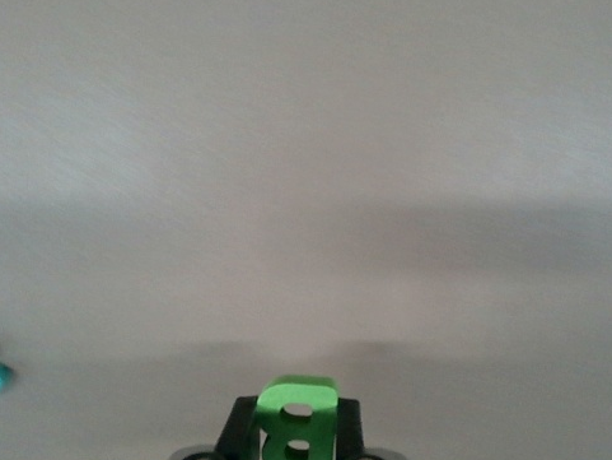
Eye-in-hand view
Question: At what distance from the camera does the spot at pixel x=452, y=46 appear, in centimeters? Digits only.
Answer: 20.1

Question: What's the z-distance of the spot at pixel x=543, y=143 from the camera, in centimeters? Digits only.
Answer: 20.3

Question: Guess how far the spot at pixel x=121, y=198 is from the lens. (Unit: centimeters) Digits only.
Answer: 20.9

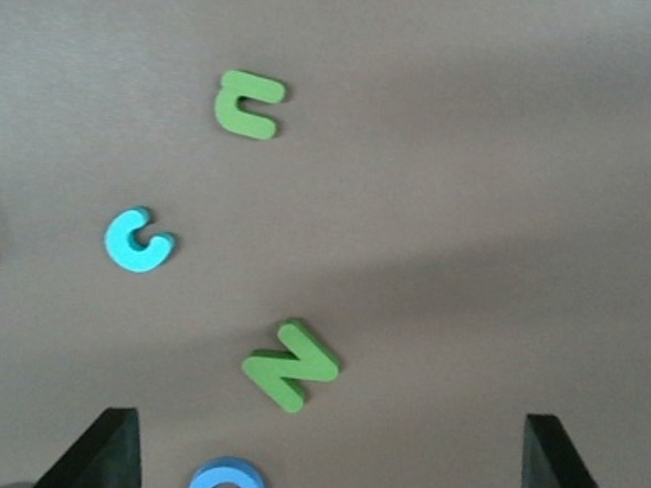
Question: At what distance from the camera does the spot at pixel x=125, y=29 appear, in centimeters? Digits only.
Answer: 25.0

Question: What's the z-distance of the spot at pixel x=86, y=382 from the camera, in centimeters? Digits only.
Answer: 28.8

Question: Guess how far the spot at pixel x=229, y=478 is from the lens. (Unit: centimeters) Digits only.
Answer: 29.1

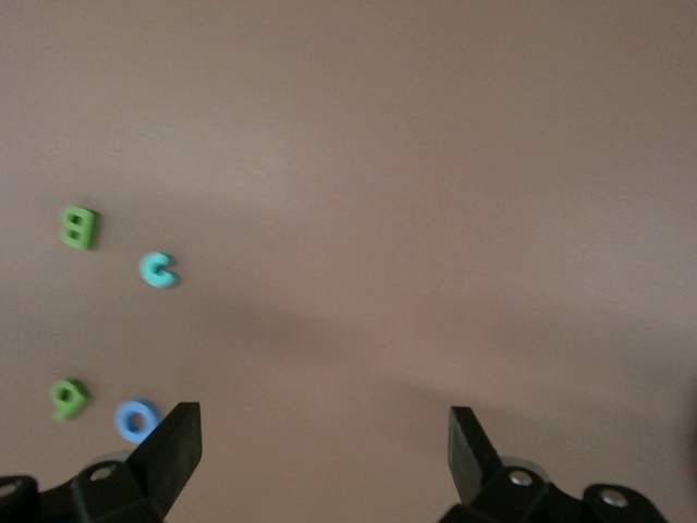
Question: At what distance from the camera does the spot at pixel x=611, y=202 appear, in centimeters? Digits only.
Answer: 26.9

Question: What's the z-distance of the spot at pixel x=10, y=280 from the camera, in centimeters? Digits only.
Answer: 34.2

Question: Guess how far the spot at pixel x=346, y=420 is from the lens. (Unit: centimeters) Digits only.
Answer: 30.2

